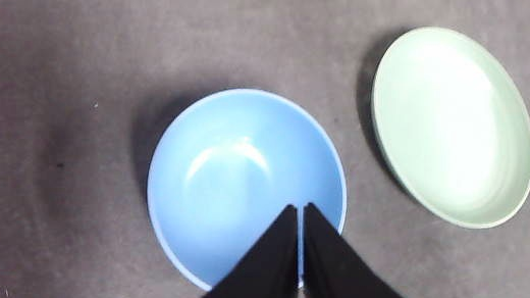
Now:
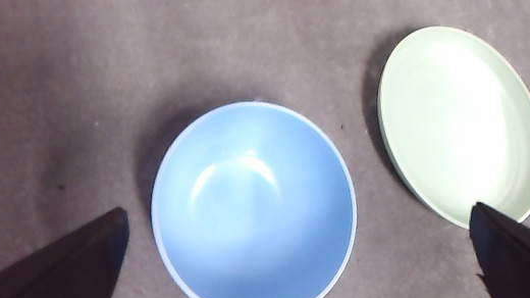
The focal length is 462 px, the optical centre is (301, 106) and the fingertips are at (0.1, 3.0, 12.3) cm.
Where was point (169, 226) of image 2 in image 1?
[164, 204]
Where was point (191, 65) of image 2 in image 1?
[190, 54]
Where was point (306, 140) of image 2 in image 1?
[300, 129]
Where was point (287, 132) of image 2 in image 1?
[282, 120]
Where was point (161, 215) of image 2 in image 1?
[157, 193]
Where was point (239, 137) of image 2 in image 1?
[234, 123]
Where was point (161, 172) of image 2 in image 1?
[158, 152]
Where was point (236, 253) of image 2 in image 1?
[229, 236]
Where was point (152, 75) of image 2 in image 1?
[152, 60]
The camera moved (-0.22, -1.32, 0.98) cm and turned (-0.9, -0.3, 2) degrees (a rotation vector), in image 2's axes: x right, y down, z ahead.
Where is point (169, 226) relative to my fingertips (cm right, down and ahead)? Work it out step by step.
Same point in image 1: (164, 204)
Lens distortion: small
Corrected for the turn = (164, 204) rotated by (0.9, 0.3, -2) degrees = (170, 201)
Parallax in y = 201 - 226 = -25 px
Pixels from centre = 201 - 106 = 95 px
Depth = (focal length × move down - pixels from centre × move ahead) / parallax = (462 × (-1.32) - 95 × 0.98) / (-25) = (-609.84 - 93.1) / (-25) = -702.94 / (-25) = 28.1 cm
Right of the camera = (x - centre x) × depth / focal length = (169 - 301) × 28.1 / 462 = -8.0 cm
Down from the camera = (y - centre y) × depth / focal length = (226 - 106) × 28.1 / 462 = 7.3 cm
Offset = (right, down, depth) - fingertips = (-8.0, 7.3, 28.1) - (0.1, 3.0, 12.3) = (-8.1, 4.3, 15.8) cm
Between the fingers? no
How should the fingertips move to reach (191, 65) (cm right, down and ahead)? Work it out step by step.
Same point in image 1: (190, 54)
Lens distortion: small, but the point shifts too little to triangulate reliably
Estimated depth ≈ 36.5 cm
Right of the camera = (x - centre x) × depth / focal length = (191 - 301) × 36.5 / 462 = -8.7 cm
Down from the camera = (y - centre y) × depth / focal length = (65 - 106) × 36.5 / 462 = -3.2 cm
Offset = (right, down, depth) - fingertips = (-8.7, -3.2, 36.5) - (0.1, 3.0, 12.3) = (-8.8, -6.2, 24.2) cm
Between the fingers? no
